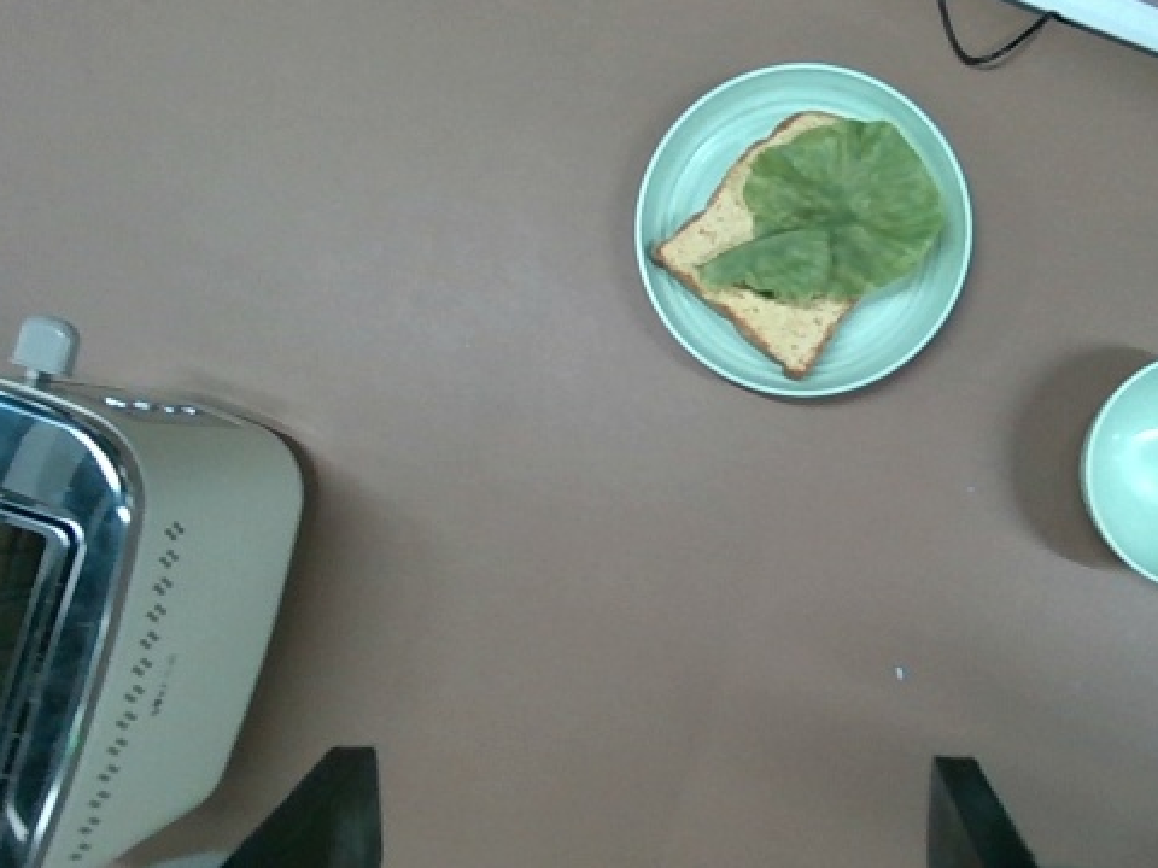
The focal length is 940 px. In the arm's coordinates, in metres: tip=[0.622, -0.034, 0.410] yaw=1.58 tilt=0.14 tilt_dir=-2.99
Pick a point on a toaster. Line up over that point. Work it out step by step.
Toaster: pixel (114, 526)
Going straight down, the gripper lands at: (714, 590)
Error right in the image ≈ -0.259 m
Error up in the image ≈ 0.048 m
Image right, in the arm's axes = (cos(yaw), sin(yaw)) = (cos(1.58), sin(1.58)) = (-0.009, 1.000)
Image up, in the arm's axes = (-sin(yaw), cos(yaw)) = (-1.000, -0.009)
Move = error right × image right + error up × image up = -0.259 × (-0.009, 1.000) + 0.048 × (-1.000, -0.009) = (-0.046, -0.259) m
Target = tip + move = (0.622, -0.034) + (-0.046, -0.259) = (0.576, -0.293) m
Length of the move = √((-0.046)² + (-0.259)²) = 0.263 m
Lined up before the move (within 0.02 m)? 0.263 ≥ 0.02, so no
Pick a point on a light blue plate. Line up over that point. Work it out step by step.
Light blue plate: pixel (896, 321)
Going straight down, the gripper lands at: (714, 590)
Error right in the image ≈ 0.113 m
Error up in the image ≈ 0.161 m
Image right, in the arm's axes = (cos(yaw), sin(yaw)) = (cos(1.58), sin(1.58)) = (-0.009, 1.000)
Image up, in the arm's axes = (-sin(yaw), cos(yaw)) = (-1.000, -0.009)
Move = error right × image right + error up × image up = 0.113 × (-0.009, 1.000) + 0.161 × (-1.000, -0.009) = (-0.162, 0.112) m
Target = tip + move = (0.622, -0.034) + (-0.162, 0.112) = (0.460, 0.078) m
Length of the move = √((-0.162)² + 0.112²) = 0.197 m
Lined up before the move (within 0.02 m)? 0.197 ≥ 0.02, so no
